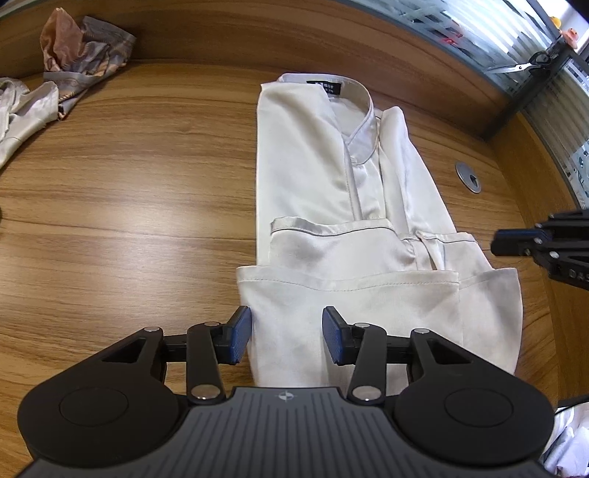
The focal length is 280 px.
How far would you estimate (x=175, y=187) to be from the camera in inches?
8.62

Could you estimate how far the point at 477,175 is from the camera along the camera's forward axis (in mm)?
386

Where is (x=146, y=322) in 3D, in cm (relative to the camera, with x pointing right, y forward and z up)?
(-9.9, 16.7, -5.4)

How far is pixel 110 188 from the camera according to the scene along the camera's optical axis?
200 millimetres

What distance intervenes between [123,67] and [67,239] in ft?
0.880

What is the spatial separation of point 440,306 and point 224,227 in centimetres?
17.8

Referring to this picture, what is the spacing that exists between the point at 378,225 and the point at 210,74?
0.288 metres

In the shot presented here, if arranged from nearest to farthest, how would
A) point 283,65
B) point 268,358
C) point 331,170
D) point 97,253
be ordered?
point 268,358 → point 97,253 → point 331,170 → point 283,65

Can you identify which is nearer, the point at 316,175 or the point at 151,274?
the point at 151,274

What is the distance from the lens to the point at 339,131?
9.92 inches

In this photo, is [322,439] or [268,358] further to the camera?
[268,358]

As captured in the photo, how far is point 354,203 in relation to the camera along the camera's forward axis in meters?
0.238

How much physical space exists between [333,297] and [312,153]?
144 mm

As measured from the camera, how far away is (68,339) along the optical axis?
0.141m

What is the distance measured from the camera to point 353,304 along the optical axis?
17.7cm

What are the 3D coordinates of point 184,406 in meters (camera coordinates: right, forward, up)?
(-0.025, 0.054, -0.039)

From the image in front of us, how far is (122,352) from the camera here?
2.95 inches

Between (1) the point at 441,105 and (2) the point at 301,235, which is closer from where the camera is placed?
(2) the point at 301,235

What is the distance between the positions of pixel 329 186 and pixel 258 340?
0.495 ft

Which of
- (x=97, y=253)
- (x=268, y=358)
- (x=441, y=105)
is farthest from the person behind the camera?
(x=441, y=105)

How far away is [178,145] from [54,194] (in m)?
0.133

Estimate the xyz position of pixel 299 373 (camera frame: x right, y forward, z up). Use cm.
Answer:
(0.6, 15.3, -7.8)

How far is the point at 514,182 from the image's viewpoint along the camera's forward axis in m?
0.413
